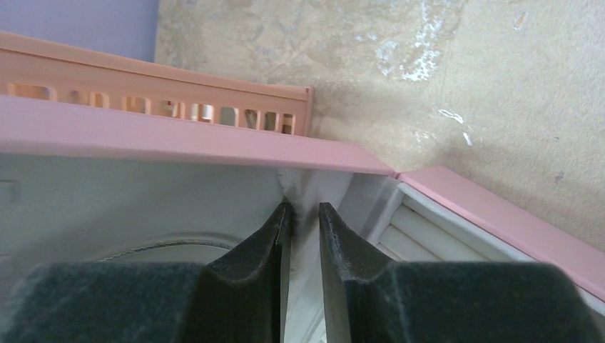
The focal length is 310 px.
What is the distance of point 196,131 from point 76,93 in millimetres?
78

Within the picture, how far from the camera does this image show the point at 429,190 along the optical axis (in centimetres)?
15.4

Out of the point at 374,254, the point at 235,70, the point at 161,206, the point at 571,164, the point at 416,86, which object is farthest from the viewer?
the point at 235,70

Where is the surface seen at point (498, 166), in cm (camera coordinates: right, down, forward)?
(11.9, -0.6, 19.3)

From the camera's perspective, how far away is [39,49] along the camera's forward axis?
0.12 metres

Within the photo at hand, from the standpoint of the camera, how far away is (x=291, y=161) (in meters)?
0.12

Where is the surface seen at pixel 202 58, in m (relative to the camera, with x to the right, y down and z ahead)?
(-0.126, -0.140, 0.367)

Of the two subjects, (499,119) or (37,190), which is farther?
(499,119)

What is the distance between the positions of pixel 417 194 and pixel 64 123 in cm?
14.2

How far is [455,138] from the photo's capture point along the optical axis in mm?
207

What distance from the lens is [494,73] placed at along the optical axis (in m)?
0.19

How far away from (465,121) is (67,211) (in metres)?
0.22

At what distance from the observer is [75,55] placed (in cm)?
13.4

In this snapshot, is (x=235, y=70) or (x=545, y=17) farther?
(x=235, y=70)

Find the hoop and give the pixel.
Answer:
(157, 247)

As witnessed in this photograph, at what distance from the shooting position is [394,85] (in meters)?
0.23

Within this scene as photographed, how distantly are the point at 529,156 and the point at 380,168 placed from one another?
0.333 feet

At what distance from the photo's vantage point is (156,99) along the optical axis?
0.559ft
